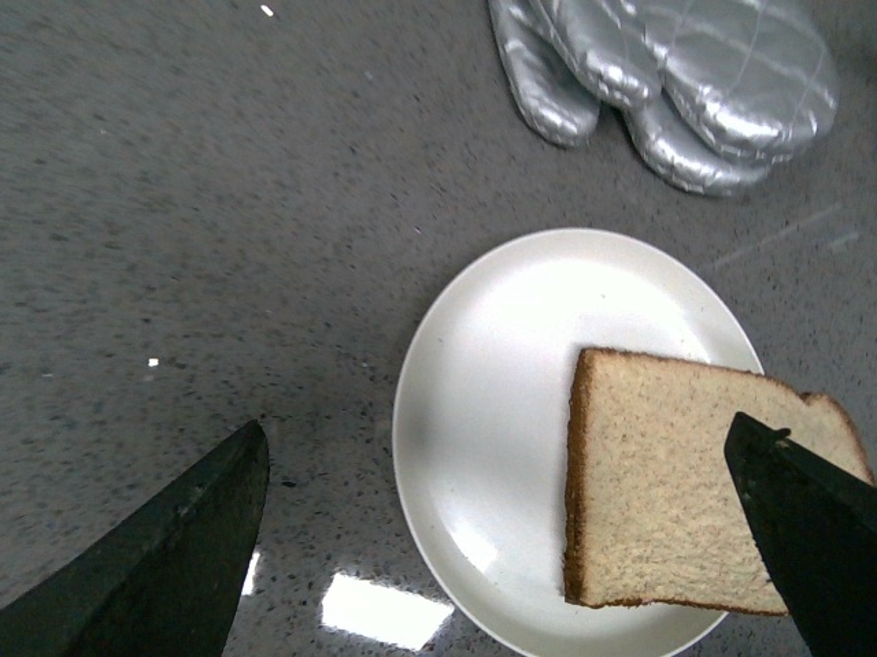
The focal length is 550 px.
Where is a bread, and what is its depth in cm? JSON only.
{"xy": [659, 533], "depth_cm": 23.1}
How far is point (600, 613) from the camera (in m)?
0.226
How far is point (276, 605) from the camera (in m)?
0.201
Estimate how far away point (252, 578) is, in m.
0.201
